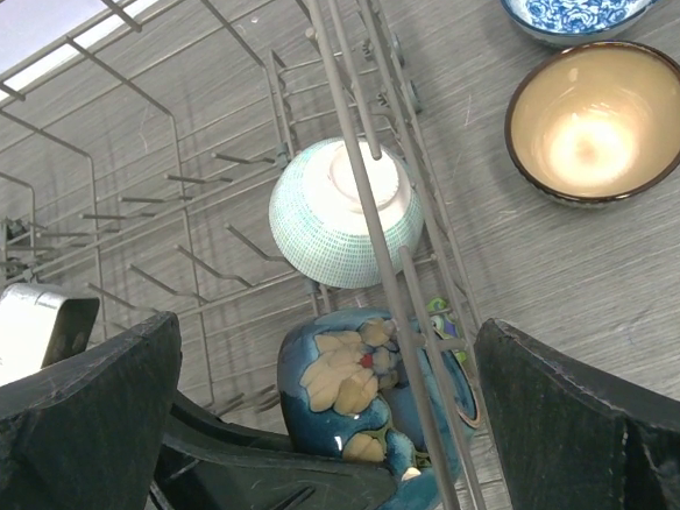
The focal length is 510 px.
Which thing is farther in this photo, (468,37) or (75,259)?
(75,259)

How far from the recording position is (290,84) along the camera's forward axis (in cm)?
49.7

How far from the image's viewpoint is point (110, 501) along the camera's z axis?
0.101m

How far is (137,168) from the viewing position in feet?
1.799

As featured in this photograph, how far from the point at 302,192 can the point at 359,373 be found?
5.35 inches

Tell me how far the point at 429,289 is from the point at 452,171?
0.099 m

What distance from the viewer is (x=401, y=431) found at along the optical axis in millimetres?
233

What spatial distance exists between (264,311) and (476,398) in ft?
0.707

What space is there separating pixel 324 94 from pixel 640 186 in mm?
284

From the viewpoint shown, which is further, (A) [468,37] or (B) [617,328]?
(A) [468,37]

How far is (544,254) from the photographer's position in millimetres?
374

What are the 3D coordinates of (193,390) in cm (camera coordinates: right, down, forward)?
(-13.4, 12.5, 45.9)

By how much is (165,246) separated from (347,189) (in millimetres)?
266

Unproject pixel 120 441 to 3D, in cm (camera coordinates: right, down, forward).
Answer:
(-4.7, 4.0, 10.6)

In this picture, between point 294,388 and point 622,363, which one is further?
point 622,363

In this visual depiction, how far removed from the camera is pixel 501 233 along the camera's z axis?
0.389 m

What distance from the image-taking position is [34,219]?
1.933 feet

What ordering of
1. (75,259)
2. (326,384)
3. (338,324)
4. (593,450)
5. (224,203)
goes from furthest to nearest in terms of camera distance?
(75,259) > (224,203) > (338,324) > (326,384) > (593,450)

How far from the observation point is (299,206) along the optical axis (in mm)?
326

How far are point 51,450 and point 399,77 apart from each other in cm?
40.7

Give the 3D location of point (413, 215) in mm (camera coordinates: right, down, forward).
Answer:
(48, -25, 332)

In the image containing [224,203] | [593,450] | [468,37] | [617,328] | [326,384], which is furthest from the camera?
[224,203]

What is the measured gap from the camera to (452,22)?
0.446 meters
